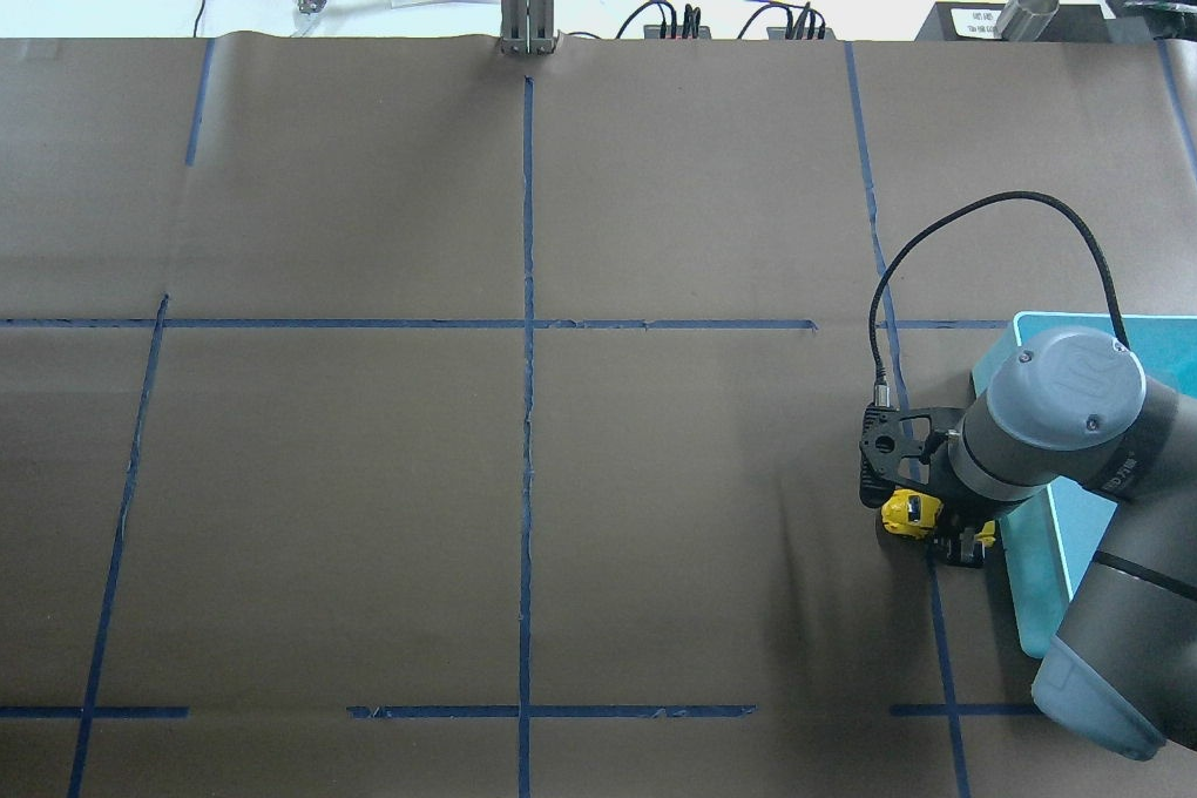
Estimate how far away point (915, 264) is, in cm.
93.1
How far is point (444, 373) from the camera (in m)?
0.875
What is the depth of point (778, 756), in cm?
74.4
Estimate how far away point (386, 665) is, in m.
0.768
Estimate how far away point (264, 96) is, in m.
1.001
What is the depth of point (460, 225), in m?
0.941
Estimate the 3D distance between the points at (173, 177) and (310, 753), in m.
0.667
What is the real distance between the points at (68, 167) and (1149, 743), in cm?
115.4
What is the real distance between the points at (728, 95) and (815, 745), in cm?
75.0
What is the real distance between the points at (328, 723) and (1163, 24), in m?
1.420
